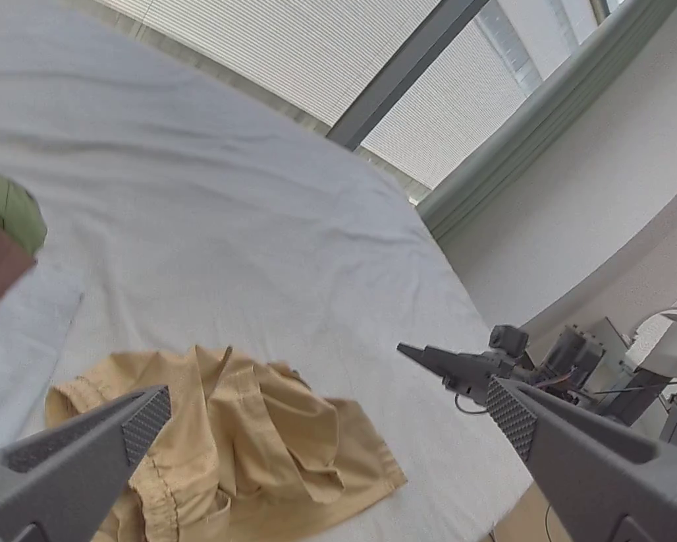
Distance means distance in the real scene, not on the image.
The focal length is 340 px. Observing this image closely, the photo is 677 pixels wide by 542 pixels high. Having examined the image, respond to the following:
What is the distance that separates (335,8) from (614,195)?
182.6 centimetres

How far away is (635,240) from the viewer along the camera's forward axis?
164.5cm

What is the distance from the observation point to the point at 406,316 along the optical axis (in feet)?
2.940

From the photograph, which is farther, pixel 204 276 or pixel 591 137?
pixel 591 137

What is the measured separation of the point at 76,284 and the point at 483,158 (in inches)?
76.69

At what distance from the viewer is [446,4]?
3.915 ft

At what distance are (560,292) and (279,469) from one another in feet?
6.644

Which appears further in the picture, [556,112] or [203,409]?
[556,112]

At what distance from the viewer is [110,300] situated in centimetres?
38.7

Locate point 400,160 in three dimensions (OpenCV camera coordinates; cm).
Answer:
(34.4, -59.6, 178.0)

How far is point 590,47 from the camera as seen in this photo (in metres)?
1.375

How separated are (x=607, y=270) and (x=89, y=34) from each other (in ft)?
8.892

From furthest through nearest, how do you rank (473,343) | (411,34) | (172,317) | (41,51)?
1. (411,34)
2. (473,343)
3. (41,51)
4. (172,317)

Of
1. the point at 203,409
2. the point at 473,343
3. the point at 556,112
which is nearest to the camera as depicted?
the point at 203,409

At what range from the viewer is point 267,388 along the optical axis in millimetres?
405

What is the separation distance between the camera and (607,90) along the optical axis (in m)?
1.622

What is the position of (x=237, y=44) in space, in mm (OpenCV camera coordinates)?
(-382, -849, 1080)

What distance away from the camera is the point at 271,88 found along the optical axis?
50.67 inches

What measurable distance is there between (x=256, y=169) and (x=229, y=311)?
1.506 ft

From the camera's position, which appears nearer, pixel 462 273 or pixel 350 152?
pixel 350 152

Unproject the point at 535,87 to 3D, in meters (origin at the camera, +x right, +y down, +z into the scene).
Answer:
(1.189, -1.042, 1.673)

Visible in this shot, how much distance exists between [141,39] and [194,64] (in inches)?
8.76

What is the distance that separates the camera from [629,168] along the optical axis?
5.184 feet
